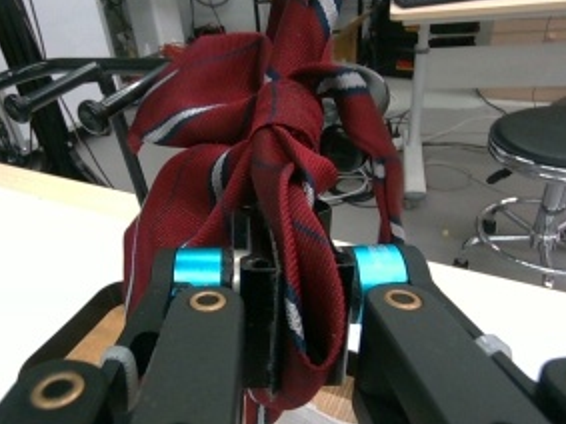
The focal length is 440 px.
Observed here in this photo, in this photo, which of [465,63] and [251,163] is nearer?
[251,163]

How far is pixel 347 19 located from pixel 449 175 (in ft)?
4.530

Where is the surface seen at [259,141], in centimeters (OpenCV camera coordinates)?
(-0.5, -1.5, 9.4)

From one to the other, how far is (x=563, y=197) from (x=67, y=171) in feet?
4.707

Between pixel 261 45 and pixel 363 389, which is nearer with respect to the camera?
pixel 363 389

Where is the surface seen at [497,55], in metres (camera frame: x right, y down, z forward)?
(0.719, -0.533, 1.564)

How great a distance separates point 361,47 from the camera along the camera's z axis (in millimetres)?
2580

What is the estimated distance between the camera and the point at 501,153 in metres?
1.002

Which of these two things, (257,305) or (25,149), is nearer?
(257,305)

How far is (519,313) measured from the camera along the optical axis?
322 millimetres

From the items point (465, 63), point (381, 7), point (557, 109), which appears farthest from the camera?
point (381, 7)

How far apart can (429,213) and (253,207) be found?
1.509m

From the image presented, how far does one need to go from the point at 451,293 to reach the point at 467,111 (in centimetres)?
206.3

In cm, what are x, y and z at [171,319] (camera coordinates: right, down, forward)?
(-1.7, 1.6, 6.4)

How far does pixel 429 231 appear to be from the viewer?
4.737 ft

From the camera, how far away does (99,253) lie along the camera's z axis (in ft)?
1.263

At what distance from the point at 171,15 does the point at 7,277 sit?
113.22 inches

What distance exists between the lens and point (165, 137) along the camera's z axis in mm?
122

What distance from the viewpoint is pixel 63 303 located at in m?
0.332

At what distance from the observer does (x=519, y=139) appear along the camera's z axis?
3.281 ft

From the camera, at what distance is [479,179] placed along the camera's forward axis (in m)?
1.673

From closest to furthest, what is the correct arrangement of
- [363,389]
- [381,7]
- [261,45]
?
[363,389] < [261,45] < [381,7]

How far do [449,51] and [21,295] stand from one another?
1.598m
